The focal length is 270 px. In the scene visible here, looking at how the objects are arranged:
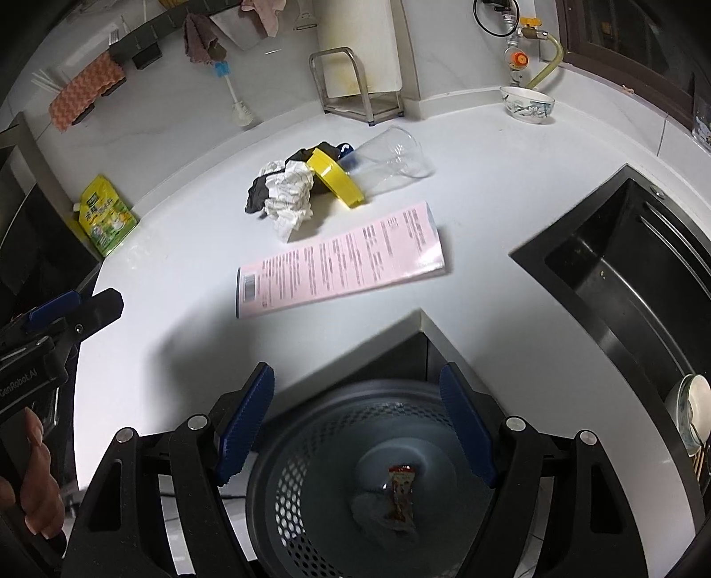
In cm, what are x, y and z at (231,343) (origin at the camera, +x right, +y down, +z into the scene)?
(-11.0, 3.5, 22.0)

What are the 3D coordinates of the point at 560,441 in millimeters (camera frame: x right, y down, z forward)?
(70, 48, 66)

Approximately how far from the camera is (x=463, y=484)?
0.334 meters

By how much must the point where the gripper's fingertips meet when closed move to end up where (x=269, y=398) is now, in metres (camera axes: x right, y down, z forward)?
(-0.038, 0.004, -0.022)

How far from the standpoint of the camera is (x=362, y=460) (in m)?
0.390

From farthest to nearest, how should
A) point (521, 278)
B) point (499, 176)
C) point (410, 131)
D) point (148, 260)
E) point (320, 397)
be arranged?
1. point (410, 131)
2. point (148, 260)
3. point (499, 176)
4. point (320, 397)
5. point (521, 278)

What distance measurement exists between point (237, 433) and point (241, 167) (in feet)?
1.726

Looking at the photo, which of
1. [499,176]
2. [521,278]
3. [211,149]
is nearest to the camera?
[521,278]

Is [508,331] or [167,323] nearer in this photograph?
[508,331]

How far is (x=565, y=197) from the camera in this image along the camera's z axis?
0.781 ft

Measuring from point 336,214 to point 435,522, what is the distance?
0.465 meters

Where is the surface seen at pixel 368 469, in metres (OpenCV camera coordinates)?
(0.019, 0.269, 0.385)

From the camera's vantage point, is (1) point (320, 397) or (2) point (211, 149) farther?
(2) point (211, 149)

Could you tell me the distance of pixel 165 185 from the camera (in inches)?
19.07

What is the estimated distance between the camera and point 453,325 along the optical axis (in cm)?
18.7

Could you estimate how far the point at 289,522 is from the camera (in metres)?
0.228

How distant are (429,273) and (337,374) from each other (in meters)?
0.109

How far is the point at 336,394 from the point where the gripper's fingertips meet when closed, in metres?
0.121

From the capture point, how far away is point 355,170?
0.290m

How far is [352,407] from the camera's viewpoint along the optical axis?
251mm

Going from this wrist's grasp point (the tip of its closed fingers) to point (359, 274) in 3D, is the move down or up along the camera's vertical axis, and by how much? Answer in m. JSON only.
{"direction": "up", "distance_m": 0.059}

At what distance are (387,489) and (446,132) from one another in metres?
0.585

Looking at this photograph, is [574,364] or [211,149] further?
[211,149]

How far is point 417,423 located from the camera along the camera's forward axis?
1.047 ft

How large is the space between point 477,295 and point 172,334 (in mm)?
297

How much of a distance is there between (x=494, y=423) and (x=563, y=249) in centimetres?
21.6

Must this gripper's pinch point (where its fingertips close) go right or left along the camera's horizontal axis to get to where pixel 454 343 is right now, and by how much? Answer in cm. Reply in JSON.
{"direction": "right", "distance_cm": 6.6}
